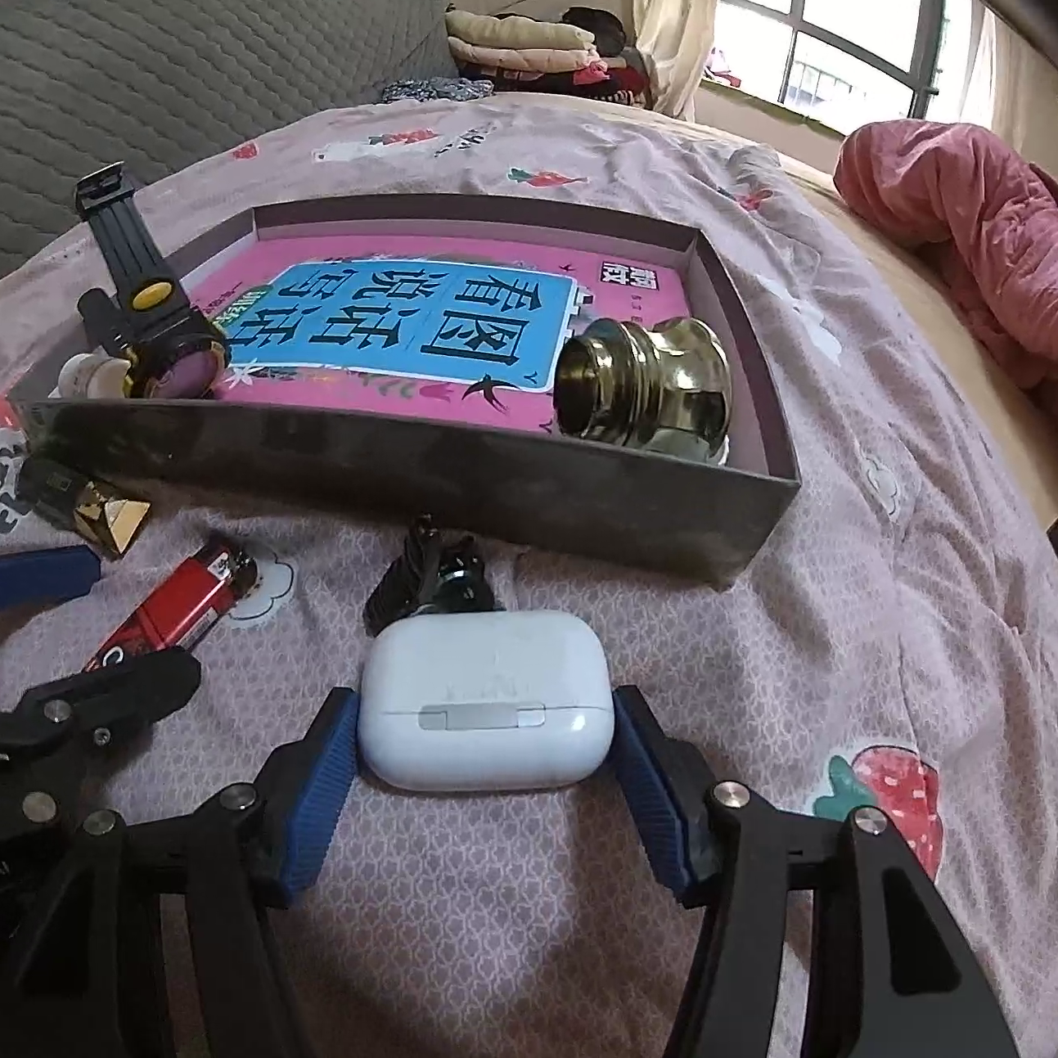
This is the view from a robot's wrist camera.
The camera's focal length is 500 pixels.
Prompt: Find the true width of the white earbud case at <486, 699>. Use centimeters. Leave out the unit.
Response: 5.6

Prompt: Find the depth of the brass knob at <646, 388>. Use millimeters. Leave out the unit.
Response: 106

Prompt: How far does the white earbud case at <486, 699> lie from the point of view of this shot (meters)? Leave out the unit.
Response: 0.105

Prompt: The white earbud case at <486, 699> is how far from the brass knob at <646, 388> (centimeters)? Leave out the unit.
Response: 7.8

